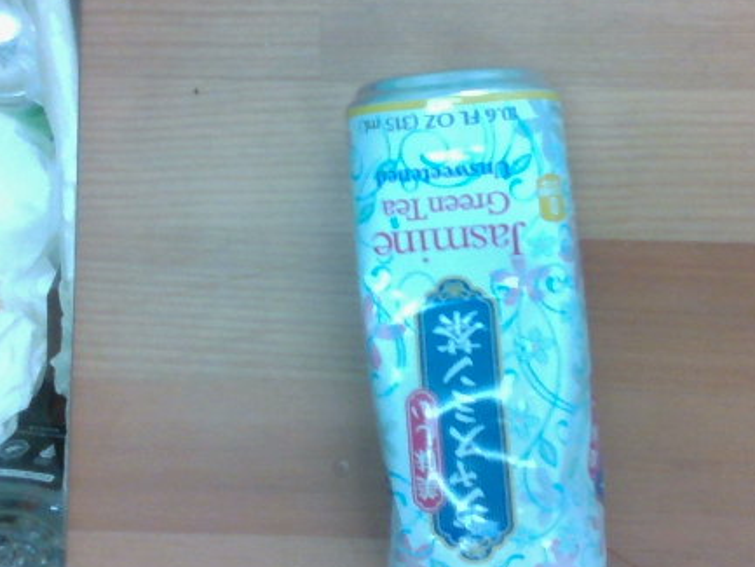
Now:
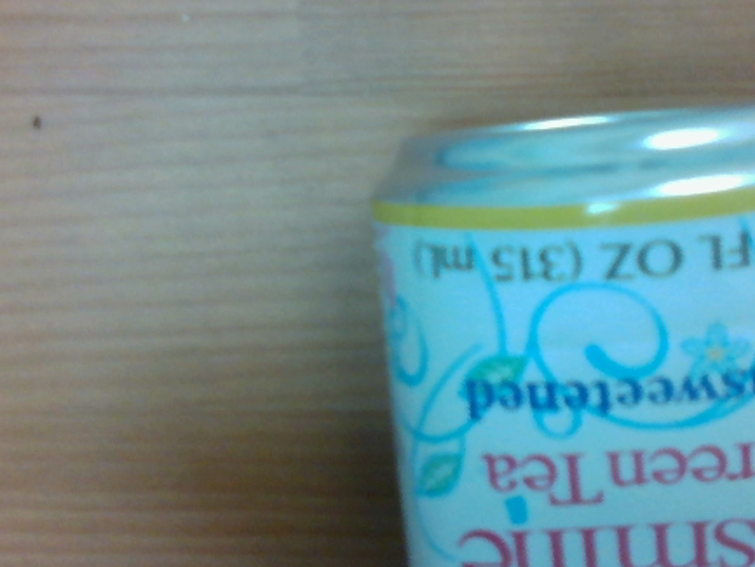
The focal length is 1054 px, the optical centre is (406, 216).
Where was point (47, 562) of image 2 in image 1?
[189, 302]
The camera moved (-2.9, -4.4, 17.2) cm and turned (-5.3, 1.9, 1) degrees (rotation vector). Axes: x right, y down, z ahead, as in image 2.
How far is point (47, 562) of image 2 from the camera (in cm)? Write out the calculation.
In image 1: (189, 302)
Lens distortion: small
With the camera's turn undone = (189, 302) rotated by (5.3, -1.9, -1) degrees = (154, 209)
Disparity in y = 209 - 562 = -353 px
Pixels from centre = 209 - 216 = -7 px
Depth = (focal length * move down - pixels from centre * move ahead) / disparity = (1054 * (-4.4) - (-7) * 17.2) / (-353) = (-4637.6 - (-120.4)) / (-353) = -4517.2 / (-353) = 12.8 cm
